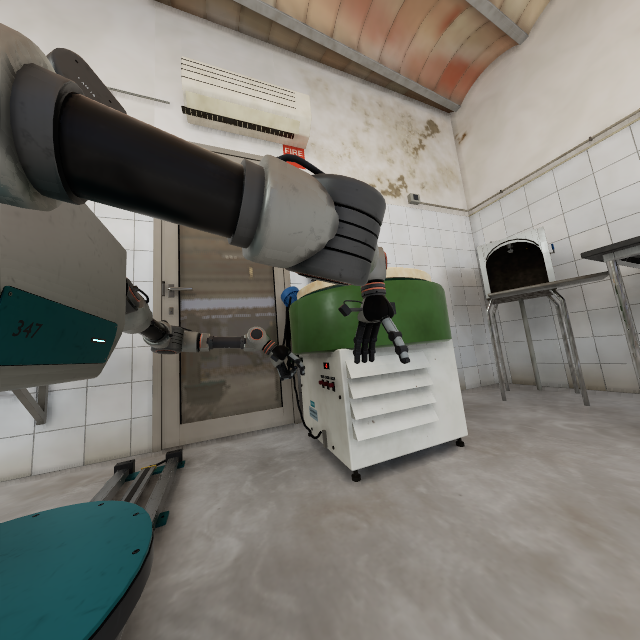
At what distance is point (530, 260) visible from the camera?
78.72 inches

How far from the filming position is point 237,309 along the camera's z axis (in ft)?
5.43

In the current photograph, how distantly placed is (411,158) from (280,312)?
2.25m

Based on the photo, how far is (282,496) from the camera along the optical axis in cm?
82.4

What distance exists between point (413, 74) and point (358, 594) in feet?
12.25

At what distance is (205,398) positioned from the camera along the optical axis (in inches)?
59.15

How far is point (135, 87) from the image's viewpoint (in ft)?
5.42

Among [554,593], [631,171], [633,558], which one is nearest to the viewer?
[554,593]

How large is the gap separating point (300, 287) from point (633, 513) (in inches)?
68.78

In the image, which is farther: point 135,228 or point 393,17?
point 393,17

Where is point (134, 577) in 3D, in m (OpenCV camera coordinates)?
(-0.228, 0.316, 0.284)

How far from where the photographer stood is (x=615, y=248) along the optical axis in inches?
43.28

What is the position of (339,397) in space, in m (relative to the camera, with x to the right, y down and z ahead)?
(0.078, 0.308, 0.921)

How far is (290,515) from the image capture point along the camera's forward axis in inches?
28.48

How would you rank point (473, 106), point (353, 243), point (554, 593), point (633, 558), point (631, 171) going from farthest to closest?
point (473, 106)
point (631, 171)
point (633, 558)
point (554, 593)
point (353, 243)

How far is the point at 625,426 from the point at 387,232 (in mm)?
1937

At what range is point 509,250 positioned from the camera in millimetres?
1862

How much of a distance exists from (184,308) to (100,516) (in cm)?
132.2

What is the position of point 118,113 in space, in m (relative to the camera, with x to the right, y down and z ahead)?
(-0.130, -0.133, 0.149)

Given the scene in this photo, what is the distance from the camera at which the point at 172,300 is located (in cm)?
151.2

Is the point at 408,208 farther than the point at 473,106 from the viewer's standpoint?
No

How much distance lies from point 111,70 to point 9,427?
233.3 centimetres

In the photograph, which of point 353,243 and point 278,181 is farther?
point 353,243
